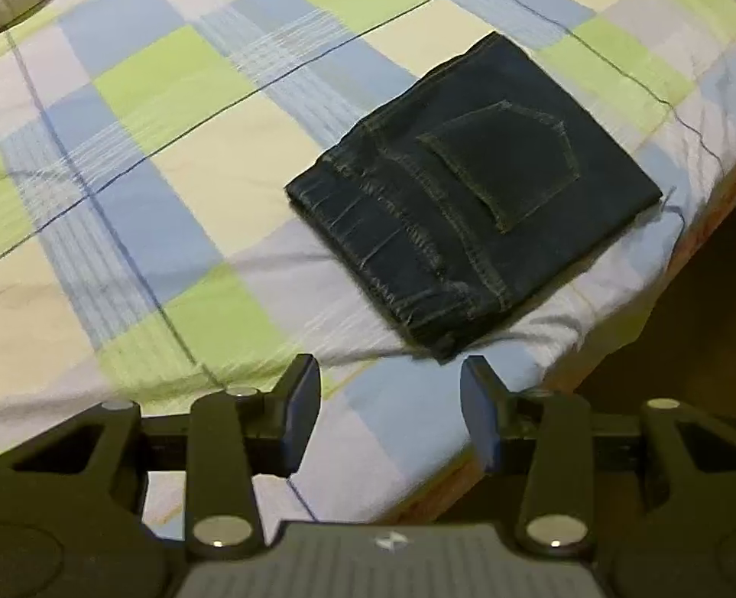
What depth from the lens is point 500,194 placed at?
490 millimetres

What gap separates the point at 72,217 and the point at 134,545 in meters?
0.554

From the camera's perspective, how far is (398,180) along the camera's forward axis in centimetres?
50.1

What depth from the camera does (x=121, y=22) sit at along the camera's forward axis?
2.138 feet

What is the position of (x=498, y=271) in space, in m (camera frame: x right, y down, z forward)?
(0.107, -0.022, 0.463)

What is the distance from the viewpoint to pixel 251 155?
1.838 ft

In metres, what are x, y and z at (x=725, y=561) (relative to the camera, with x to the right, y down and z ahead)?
(0.040, 0.031, 0.051)

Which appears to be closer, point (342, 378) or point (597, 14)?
point (342, 378)

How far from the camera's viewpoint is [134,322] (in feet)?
1.573

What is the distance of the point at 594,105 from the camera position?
1.892 ft

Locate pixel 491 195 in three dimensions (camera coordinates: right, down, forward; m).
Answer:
(0.109, -0.090, 0.490)

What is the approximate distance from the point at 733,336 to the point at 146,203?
1.267 metres

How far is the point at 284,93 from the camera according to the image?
0.597 metres

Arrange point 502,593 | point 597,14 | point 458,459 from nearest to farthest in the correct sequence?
point 502,593 < point 458,459 < point 597,14

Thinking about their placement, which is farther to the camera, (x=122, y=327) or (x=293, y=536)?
(x=122, y=327)

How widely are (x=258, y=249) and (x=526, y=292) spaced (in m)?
0.238

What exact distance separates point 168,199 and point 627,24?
23.98 inches

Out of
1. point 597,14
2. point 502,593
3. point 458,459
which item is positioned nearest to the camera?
point 502,593

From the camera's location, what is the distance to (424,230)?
1.570ft

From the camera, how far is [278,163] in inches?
21.88

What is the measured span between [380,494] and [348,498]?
0.080 ft

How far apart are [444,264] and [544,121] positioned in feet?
0.622

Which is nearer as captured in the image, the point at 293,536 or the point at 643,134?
the point at 293,536
